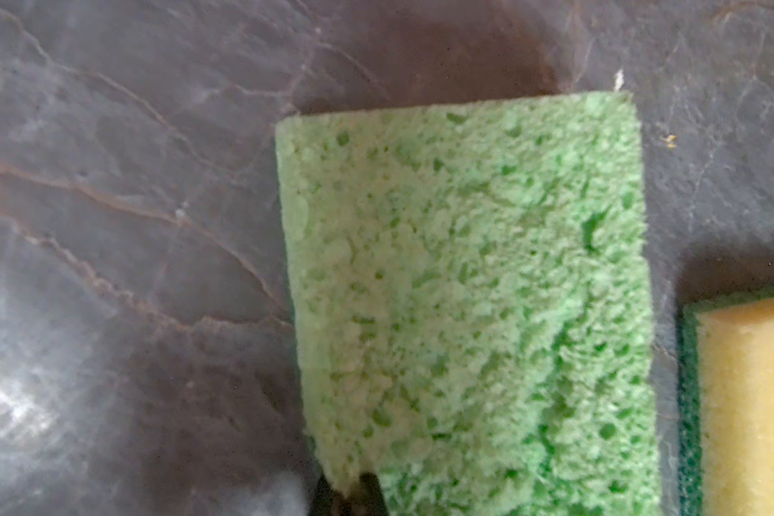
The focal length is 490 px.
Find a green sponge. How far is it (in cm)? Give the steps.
Position in the image: (464, 218)
Endpoints: (304, 398), (647, 371)
Span in pixels = √((647 - 304)² + (398 - 371)²) = 344 px
Real span ≈ 6.7 cm
Distance = focal length · real span / span in pixels = 490 · 6.7 / 344 = 9.5 cm
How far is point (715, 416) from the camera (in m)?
0.12
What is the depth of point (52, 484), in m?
0.09
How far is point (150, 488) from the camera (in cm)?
9.6
